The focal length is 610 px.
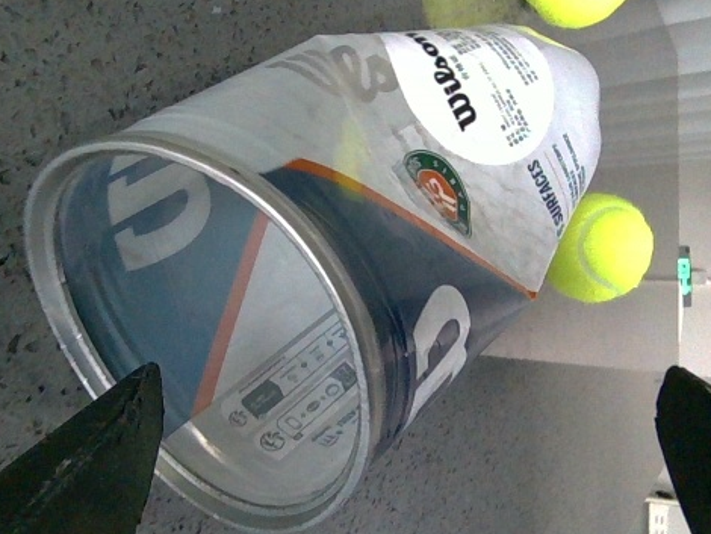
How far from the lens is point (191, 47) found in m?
0.155

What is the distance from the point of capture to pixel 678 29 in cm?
90.6

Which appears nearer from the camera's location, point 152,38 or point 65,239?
point 65,239

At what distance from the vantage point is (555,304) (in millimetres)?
434

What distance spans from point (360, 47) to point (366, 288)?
0.066 meters

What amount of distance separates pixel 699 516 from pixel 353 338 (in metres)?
0.058

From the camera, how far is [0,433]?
0.116m

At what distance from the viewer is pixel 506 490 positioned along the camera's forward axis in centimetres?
35.2

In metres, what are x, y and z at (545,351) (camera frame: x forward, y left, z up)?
(0.414, -0.130, -0.058)

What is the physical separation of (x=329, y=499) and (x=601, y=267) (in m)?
0.281

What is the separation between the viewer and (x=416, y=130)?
0.144 metres

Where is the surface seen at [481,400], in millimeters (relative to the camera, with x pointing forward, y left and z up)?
(320, -67, -70)

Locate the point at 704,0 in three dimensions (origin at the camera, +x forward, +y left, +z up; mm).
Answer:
(810, -470, 359)

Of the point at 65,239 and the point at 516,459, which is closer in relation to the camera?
the point at 65,239

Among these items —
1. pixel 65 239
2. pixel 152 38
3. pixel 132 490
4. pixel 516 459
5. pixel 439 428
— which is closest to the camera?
pixel 132 490

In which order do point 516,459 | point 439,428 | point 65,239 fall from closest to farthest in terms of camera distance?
point 65,239 → point 439,428 → point 516,459

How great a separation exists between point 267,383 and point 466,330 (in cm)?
4.8

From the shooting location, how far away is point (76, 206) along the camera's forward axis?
0.396 ft

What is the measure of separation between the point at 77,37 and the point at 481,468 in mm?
278

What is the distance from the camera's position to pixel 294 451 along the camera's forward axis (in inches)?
5.41

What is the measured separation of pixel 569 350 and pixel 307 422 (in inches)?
14.85

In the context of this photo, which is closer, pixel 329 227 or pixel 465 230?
pixel 329 227

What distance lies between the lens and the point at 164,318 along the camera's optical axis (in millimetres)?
137
